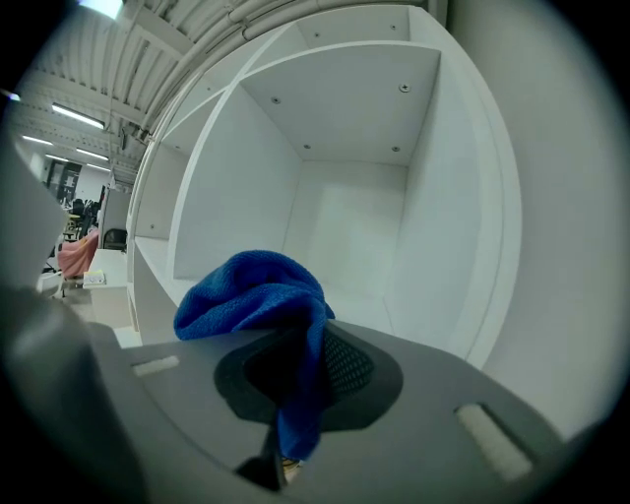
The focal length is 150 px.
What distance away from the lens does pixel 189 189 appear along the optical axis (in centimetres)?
14.6

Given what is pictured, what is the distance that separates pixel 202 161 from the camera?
5.86 inches

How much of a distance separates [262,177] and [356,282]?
0.28 meters

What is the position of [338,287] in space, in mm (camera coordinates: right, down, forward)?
(53, 89, 317)

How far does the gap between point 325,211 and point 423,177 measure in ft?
0.70

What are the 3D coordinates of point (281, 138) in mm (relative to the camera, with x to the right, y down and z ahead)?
(-68, -225, 264)

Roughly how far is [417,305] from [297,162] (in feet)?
1.23

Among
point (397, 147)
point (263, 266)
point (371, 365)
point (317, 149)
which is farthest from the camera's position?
point (317, 149)

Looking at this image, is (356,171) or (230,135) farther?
(356,171)

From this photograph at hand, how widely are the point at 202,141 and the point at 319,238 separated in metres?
0.28

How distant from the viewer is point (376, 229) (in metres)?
0.30

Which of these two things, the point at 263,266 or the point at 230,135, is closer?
the point at 263,266

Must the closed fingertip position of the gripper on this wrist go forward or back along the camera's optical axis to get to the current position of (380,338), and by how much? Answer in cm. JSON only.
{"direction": "back", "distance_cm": 3.8}

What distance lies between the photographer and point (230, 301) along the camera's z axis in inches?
3.56

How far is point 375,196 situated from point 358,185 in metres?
0.04

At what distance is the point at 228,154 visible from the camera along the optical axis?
17.9cm

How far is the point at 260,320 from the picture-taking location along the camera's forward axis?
90 millimetres

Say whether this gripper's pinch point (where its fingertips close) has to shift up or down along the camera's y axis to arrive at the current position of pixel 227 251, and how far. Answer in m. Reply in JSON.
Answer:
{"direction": "up", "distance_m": 0.046}

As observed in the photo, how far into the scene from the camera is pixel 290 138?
27.6 cm

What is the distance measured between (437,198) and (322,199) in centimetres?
25.6

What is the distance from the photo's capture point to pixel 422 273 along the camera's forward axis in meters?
0.13

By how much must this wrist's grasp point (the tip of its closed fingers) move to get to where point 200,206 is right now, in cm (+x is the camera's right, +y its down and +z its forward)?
(-14.3, -10.7, 5.8)

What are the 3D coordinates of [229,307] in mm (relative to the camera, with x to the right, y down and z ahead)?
(-56, 41, 88)

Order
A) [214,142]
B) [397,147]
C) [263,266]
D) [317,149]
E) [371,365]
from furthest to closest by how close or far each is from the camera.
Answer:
[317,149] > [397,147] > [214,142] > [263,266] > [371,365]

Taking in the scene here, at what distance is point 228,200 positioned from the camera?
0.20m

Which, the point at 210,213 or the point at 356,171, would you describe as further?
the point at 356,171

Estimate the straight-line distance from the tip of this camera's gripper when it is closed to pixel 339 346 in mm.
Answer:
39
